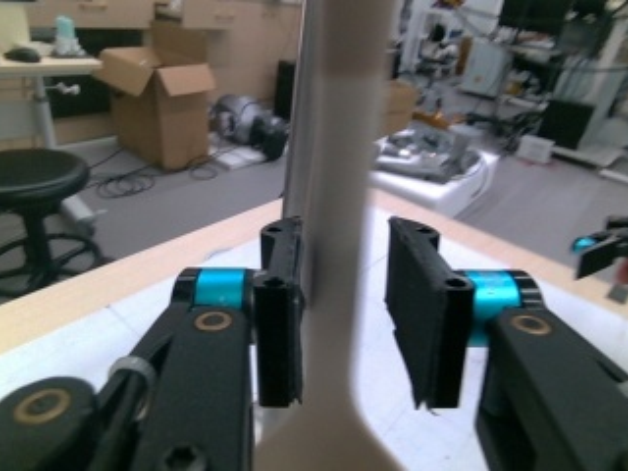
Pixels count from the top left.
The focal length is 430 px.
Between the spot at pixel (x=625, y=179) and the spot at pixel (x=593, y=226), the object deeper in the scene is the spot at pixel (x=625, y=179).
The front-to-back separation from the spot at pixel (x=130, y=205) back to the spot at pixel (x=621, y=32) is 1.30 meters.
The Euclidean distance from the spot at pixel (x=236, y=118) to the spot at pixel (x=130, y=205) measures 0.92 meters.
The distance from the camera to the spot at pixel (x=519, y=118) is 3.44 meters.
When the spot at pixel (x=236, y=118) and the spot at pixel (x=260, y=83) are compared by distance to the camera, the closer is the spot at pixel (x=236, y=118).
